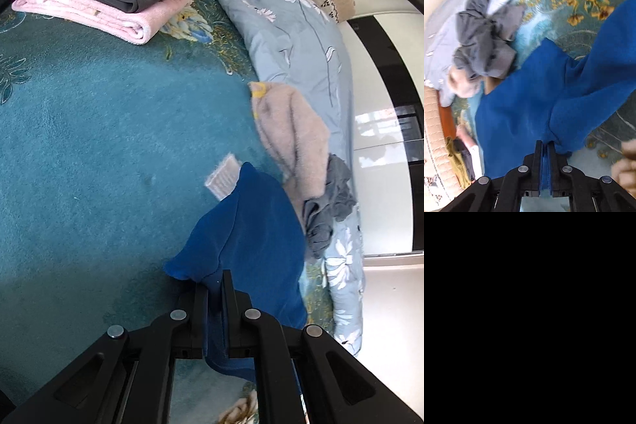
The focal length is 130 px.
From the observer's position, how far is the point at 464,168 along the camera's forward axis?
0.58 meters

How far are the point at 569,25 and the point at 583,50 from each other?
57mm

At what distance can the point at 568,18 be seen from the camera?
0.618 feet

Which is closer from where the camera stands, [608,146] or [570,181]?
[570,181]

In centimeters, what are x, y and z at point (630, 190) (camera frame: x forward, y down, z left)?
(12.9, 14.4, -16.7)

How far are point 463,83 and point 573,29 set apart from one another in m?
0.33

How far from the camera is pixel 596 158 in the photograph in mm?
183

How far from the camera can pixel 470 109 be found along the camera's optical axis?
610 mm

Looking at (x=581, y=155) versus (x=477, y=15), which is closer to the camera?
(x=581, y=155)

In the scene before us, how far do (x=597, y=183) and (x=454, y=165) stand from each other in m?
0.71

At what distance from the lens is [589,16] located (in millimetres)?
160

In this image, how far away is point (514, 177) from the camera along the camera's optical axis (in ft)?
0.21

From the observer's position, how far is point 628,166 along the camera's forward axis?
13.8 centimetres

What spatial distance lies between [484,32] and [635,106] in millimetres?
376

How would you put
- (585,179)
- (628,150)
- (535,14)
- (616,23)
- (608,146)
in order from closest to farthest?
(585,179) → (616,23) → (628,150) → (608,146) → (535,14)

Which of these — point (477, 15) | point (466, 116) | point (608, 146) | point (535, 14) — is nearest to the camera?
point (608, 146)

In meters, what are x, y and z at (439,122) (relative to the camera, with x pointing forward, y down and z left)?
(0.890, 0.136, 0.775)

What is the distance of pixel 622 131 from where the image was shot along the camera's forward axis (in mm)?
149

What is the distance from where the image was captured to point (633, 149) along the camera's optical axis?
0.14 m

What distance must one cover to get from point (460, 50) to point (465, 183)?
0.70 m

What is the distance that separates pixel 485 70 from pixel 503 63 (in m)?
0.04

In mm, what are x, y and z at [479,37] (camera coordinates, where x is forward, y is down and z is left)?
(283, -180, 138)

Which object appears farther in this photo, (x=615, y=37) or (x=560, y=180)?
(x=615, y=37)
